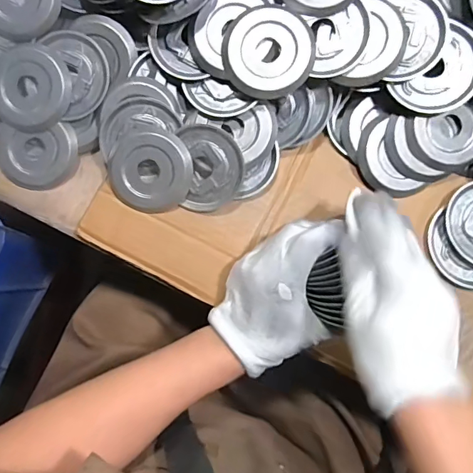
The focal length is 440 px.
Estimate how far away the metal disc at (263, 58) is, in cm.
41.0
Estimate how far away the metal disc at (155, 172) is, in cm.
43.5
